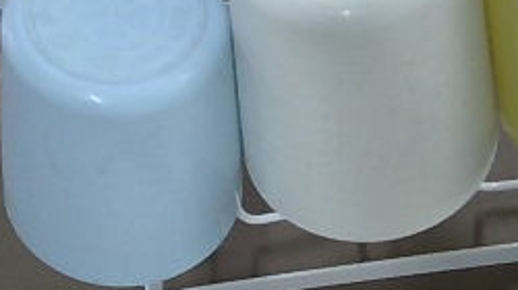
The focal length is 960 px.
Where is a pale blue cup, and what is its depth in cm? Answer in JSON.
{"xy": [117, 63], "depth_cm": 22.8}
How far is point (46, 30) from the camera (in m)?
0.234
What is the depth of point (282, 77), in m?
0.225
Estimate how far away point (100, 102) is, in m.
0.226
